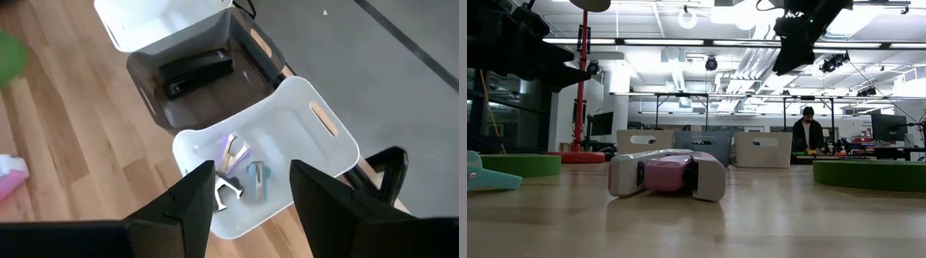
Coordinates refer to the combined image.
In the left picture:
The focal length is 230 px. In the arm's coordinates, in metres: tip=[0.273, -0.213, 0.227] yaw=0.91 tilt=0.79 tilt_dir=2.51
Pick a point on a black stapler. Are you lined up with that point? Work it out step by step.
Black stapler: at (198, 72)
Spot straight below the gripper: (247, 212)
Offset right in the picture ≈ -0.074 m
Offset up in the picture ≈ 0.206 m
Picture right, in the arm's axes = (cos(yaw), sin(yaw)) = (cos(0.91), sin(0.91)) = (0.614, 0.790)
Picture up, in the arm's axes = (-sin(yaw), cos(yaw)) = (-0.790, 0.614)
Move = offset right * picture right + offset up * picture up = -0.074 * (0.614, 0.790) + 0.206 * (-0.790, 0.614) = (-0.208, 0.068) m
New position = tip + move = (0.273, -0.213) + (-0.208, 0.068) = (0.065, -0.145) m
Distance to move = sqrt((-0.208)^2 + 0.068^2) = 0.219 m
Lined up (within 0.02 m)? 0.219 >= 0.02, so no
